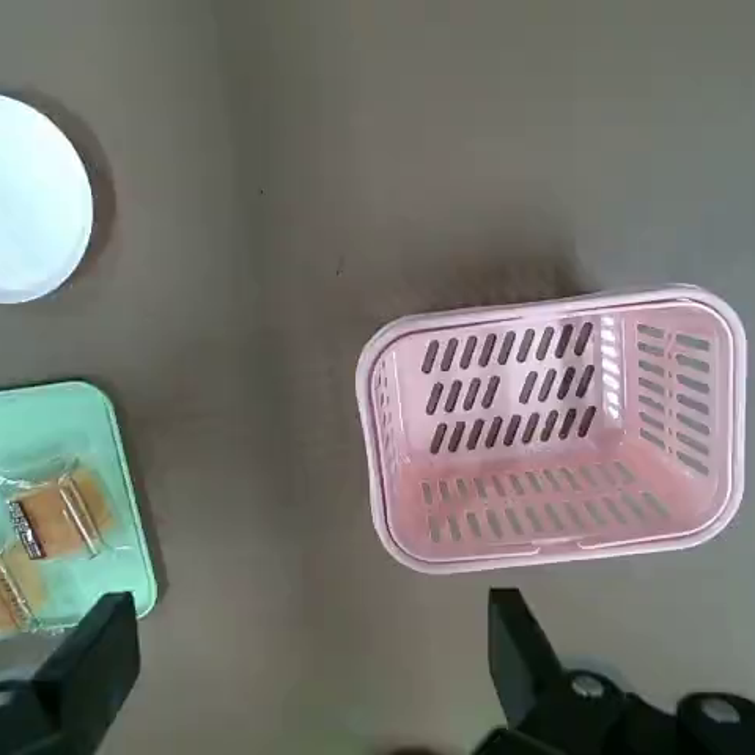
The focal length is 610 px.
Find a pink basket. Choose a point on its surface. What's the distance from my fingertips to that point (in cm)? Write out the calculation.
Where the fingertips would meet: pixel (317, 593), depth ≈ 15.6 cm
Pink basket: pixel (554, 431), depth ≈ 59.5 cm
Ahead = object depth − fingertip depth = 59.5 − 15.6 = 43.9 cm
Right of the fingertips ≈ 20.7 cm
Down from the fingertips ≈ -0.4 cm
Total distance = √(ahead² + right² + down²) = √(43.9² + 20.7² + (-0.4)²) = 48.5 cm
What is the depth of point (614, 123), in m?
0.531
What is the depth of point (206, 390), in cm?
60.2
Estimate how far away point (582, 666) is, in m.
0.651
